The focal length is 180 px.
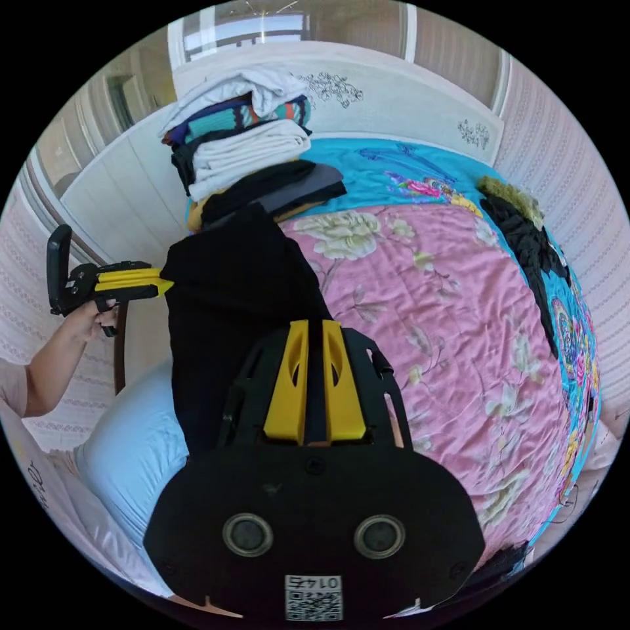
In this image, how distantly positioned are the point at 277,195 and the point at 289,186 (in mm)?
39

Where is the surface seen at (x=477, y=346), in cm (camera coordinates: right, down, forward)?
(33.3, 5.0, 28.5)

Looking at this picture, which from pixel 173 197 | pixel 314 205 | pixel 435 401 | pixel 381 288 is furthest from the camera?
pixel 173 197

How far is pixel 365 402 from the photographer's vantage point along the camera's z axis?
6.8 centimetres

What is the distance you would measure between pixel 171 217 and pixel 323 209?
3.512 ft

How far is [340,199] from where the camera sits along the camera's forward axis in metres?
0.456

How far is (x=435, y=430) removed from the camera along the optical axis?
237 mm

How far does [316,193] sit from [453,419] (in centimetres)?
57.7

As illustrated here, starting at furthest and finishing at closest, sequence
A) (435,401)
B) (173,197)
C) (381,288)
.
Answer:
(173,197) → (381,288) → (435,401)

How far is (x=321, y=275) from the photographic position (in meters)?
0.340

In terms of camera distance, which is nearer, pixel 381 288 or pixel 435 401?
pixel 435 401

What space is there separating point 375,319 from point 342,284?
88mm

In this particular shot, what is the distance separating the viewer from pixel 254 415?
6.3 centimetres

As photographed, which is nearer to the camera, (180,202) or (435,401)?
(435,401)

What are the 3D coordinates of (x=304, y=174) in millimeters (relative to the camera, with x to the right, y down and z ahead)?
(-26, -375, 377)

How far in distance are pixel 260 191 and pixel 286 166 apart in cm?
10.2

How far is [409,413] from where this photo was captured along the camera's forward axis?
249mm

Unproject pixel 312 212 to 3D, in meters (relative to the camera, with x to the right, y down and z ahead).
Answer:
(-0.007, -0.288, 0.433)

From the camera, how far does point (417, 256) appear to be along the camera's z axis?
1.209 ft

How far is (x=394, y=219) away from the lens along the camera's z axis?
41.9 cm

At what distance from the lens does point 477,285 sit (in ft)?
1.095

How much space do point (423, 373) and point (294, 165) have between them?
1.790 ft
